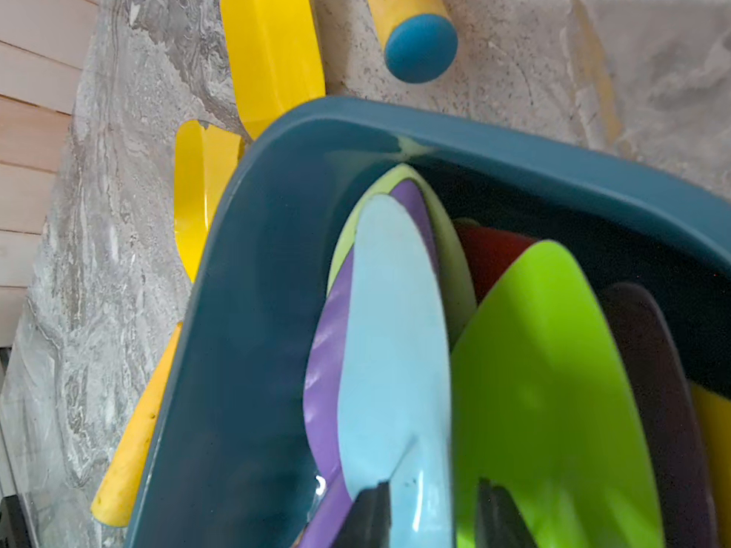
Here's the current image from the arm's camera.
How far ahead of the fingertips is the dark teal storage box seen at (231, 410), measured along the gripper's pointing direction? -> 2.4 inches
With a tolerance of 2 inches, is the gripper pointed at the dark teal storage box? -> No
